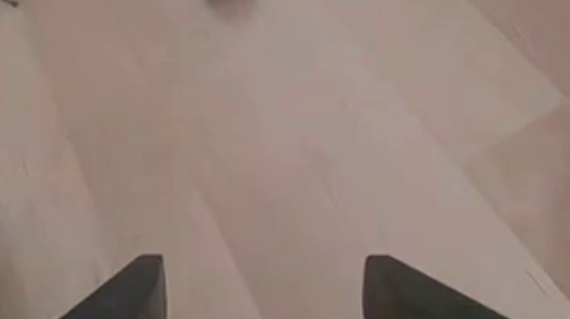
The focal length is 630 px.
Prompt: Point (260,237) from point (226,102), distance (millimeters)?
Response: 71

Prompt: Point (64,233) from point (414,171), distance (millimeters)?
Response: 158

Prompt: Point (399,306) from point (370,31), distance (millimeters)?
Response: 212

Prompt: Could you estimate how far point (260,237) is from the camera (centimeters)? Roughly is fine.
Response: 25

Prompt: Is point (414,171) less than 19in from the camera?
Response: Yep

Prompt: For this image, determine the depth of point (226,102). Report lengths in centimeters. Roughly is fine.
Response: 29

